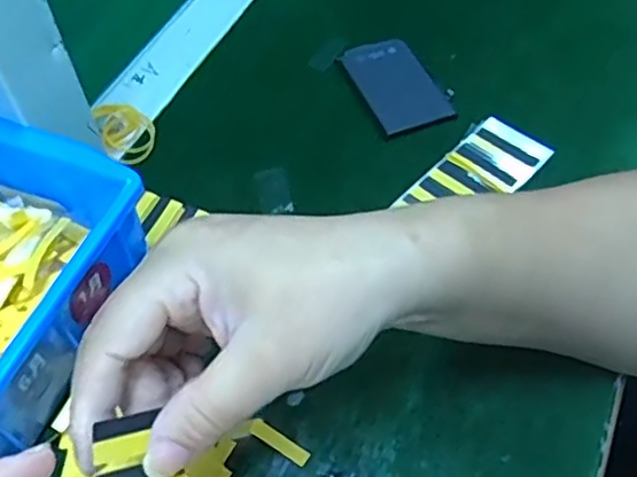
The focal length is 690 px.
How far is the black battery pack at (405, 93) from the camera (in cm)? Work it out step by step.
Edges: (371, 43), (423, 127)
Real span ≈ 6.2 cm
Span in pixels = √((423 - 371)² + (127 - 43)²) = 99 px
Distance from the camera = focal length × real span / span in pixels = 690 × 6.2 / 99 = 43.2 cm
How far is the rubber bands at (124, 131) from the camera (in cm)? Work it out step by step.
Edges: (98, 130), (156, 130)
Real span ≈ 3.5 cm
Span in pixels = 156 - 98 = 58 px
Distance from the camera = focal length × real span / span in pixels = 690 × 3.5 / 58 = 41.6 cm
